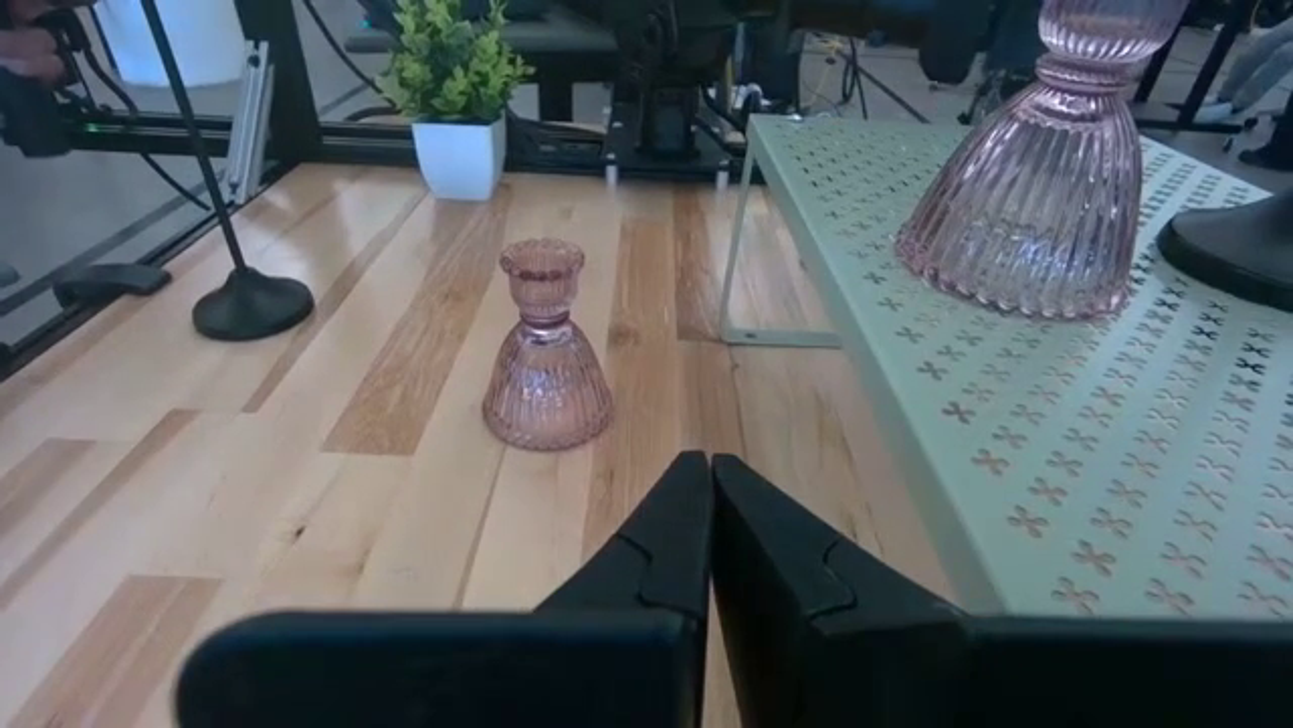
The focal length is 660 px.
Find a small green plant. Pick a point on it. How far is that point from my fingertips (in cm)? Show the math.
Where the fingertips would meet: at (711, 481), depth ≈ 10.9 cm
Small green plant: at (455, 73), depth ≈ 50.7 cm
Forward = object depth − fingertip depth = 50.7 − 10.9 = 39.8 cm
Right of the fingertips ≈ -15.9 cm
Down from the fingertips ≈ -24.6 cm
Distance = √(forward² + right² + down²) = √(39.8² + (-15.9)² + (-24.6)²) = 49.4 cm
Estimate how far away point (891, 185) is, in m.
0.27
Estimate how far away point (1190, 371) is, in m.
0.17
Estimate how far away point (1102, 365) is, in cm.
16.6
